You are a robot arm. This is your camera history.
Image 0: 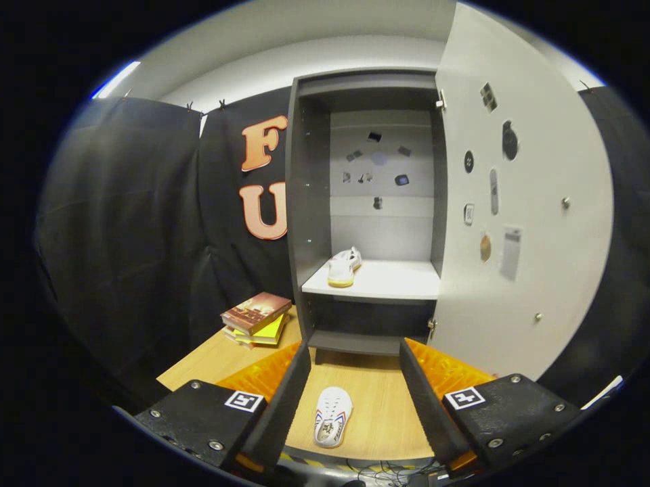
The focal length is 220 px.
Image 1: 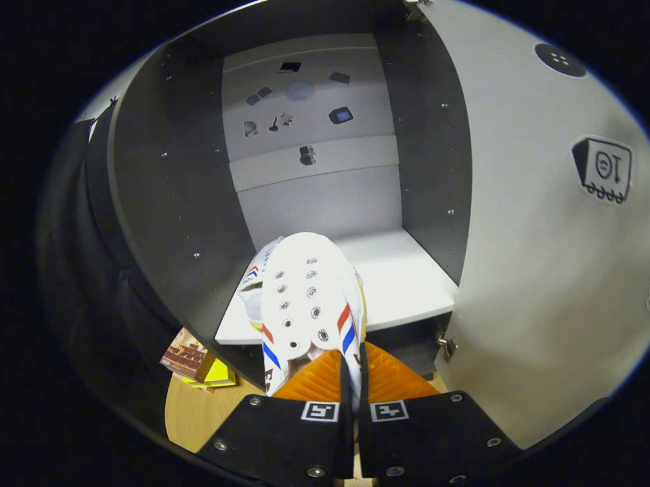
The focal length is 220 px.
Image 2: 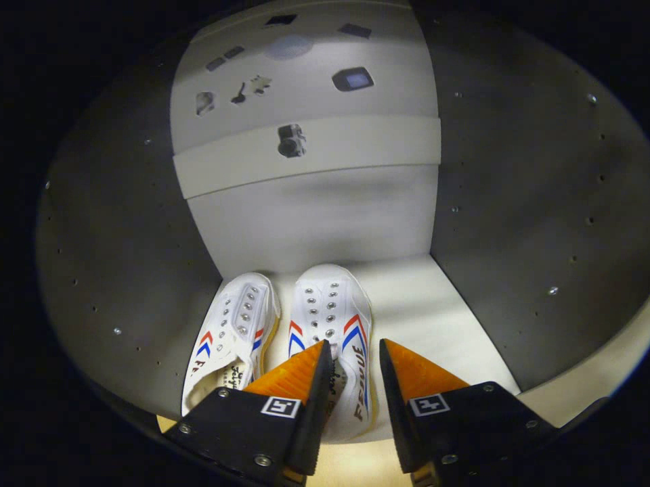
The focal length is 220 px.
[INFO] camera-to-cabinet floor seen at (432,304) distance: 234 mm.
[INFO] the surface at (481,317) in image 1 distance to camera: 188 mm.
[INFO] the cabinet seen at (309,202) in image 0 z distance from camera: 520 mm.
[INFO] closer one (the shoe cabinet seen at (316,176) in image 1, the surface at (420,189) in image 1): The surface at (420,189) in image 1.
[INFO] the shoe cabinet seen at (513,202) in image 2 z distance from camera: 128 mm.
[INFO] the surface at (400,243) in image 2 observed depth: 317 mm.
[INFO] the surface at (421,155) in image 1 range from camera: 302 mm.
